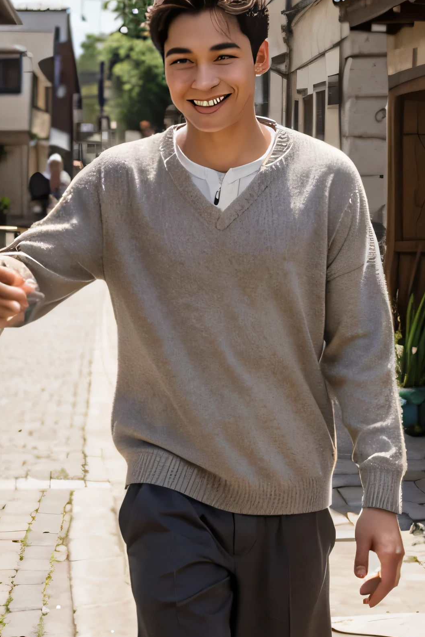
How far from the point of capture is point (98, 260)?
7.90 ft

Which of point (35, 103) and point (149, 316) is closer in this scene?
point (149, 316)

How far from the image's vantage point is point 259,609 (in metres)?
2.32

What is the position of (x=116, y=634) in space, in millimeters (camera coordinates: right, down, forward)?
(-384, 1263, 4303)

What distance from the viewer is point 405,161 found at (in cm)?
900

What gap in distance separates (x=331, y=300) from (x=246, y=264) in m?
0.24

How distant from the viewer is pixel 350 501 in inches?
236

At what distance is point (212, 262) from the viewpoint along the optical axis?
88.0 inches

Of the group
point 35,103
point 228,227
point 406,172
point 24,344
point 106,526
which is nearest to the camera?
point 228,227

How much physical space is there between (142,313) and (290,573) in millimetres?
641

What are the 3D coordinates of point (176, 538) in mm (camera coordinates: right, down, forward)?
(-75, 454, 2221)

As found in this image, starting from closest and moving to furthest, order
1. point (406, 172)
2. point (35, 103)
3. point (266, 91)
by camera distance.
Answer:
point (406, 172) → point (266, 91) → point (35, 103)

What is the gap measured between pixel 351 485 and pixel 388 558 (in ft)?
13.2

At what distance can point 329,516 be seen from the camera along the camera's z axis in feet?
8.06

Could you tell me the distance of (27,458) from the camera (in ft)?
24.9

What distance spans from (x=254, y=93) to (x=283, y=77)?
11.0m

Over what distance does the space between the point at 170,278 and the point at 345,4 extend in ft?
19.9

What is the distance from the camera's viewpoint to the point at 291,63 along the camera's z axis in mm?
12765

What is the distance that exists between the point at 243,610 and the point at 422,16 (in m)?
6.03

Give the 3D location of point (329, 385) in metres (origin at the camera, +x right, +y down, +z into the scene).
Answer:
(0.27, 0.15, 2.47)

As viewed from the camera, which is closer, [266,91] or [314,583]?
[314,583]

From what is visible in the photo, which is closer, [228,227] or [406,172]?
[228,227]

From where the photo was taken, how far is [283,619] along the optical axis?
2.31 m
